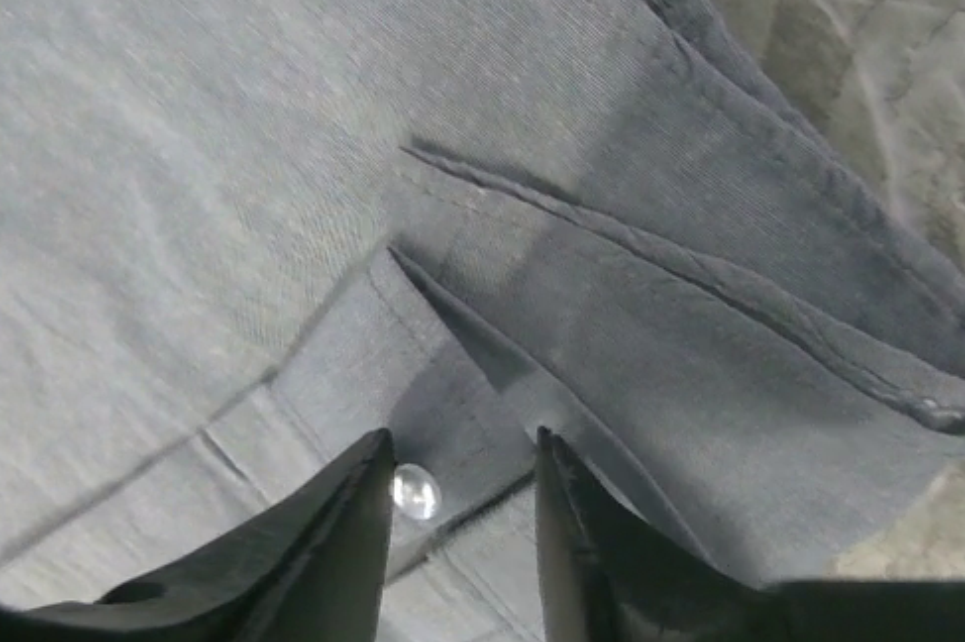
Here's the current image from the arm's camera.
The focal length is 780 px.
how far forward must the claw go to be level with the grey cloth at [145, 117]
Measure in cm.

6.2

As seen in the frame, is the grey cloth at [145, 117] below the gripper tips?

no

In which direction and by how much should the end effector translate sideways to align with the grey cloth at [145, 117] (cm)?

left: 6.8

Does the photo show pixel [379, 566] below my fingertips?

yes

